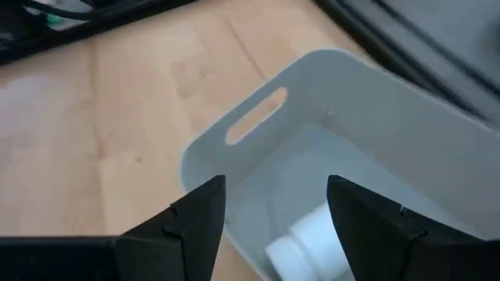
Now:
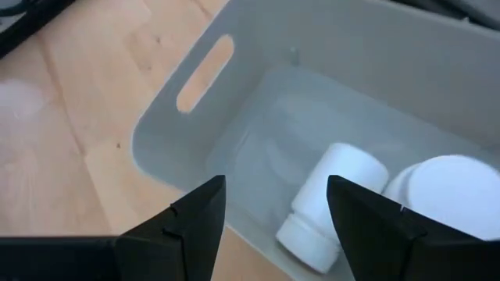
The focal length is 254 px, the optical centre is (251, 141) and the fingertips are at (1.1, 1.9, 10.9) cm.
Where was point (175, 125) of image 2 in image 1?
[219, 153]
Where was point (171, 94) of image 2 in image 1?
[225, 125]
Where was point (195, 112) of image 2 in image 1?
[237, 146]
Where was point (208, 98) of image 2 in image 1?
[251, 137]
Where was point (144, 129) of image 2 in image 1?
[195, 149]
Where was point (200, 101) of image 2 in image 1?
[244, 138]
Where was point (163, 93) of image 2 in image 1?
[220, 123]
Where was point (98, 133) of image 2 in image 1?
[122, 143]
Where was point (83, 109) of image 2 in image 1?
[113, 117]
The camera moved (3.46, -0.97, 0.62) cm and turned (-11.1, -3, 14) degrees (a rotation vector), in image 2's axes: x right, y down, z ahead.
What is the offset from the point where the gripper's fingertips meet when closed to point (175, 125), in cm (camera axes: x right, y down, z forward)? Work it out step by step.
In image 1: (219, 153)
Lens distortion: small
Corrected for the turn = (219, 153) rotated by (11.1, 3, -14) degrees = (230, 110)
Disparity in x = 230 − 175 = 55 px
Pixels from centre = 230 − 251 = -21 px
Depth = (focal length × move right − pixels from centre × move ahead) / disparity = (254 × 3.46 − (-21) × 0.62) / 55 = (878.84 − (-13.02)) / 55 = 891.86 / 55 = 16.2 cm
Right of the camera = (x − centre x) × depth / focal length = (175 − 251) × 16.2 / 254 = -4.8 cm
Down from the camera = (y − centre y) × depth / focal length = (125 − 141) × 16.2 / 254 = -1.0 cm
From the fingertips = (right, down, depth) − fingertips = (-4.8, -1.0, 16.2) − (1.1, 1.9, 10.9) = (-5.9, -2.9, 5.3) cm
Would closing now pinch that exact spot? no
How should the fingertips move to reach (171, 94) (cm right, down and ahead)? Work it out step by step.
In image 1: (225, 125)
Lens distortion: small
Corrected for the turn = (225, 125) rotated by (11.1, 3, -14) degrees = (228, 80)
Disparity in x = 228 − 171 = 57 px
Pixels from centre = 228 − 251 = -23 px
Depth = (focal length × move right − pixels from centre × move ahead) / disparity = (254 × 3.46 − (-23) × 0.62) / 57 = (878.84 − (-14.26)) / 57 = 893.1 / 57 = 15.7 cm
Right of the camera = (x − centre x) × depth / focal length = (171 − 251) × 15.7 / 254 = -4.9 cm
Down from the camera = (y − centre y) × depth / focal length = (94 − 141) × 15.7 / 254 = -2.9 cm
From the fingertips = (right, down, depth) − fingertips = (-4.9, -2.9, 15.7) − (1.1, 1.9, 10.9) = (-6.0, -4.8, 4.8) cm
Would closing now pinch that exact spot? no
